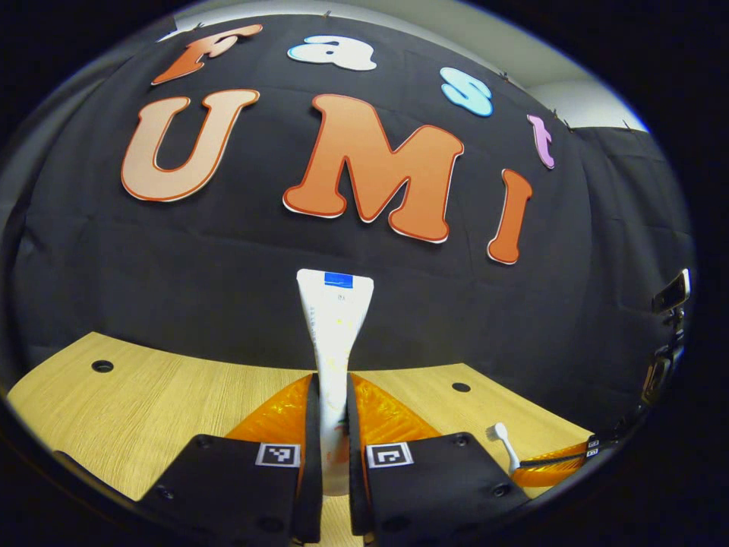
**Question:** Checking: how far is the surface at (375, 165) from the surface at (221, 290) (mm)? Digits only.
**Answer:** 414

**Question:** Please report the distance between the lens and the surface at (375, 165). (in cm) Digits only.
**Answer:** 44.6

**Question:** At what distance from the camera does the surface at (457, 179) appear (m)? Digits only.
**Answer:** 0.527

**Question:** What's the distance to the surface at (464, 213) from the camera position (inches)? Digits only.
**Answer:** 21.8

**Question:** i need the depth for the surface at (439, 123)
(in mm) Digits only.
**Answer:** 478

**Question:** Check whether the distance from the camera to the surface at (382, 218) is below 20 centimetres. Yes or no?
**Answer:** No

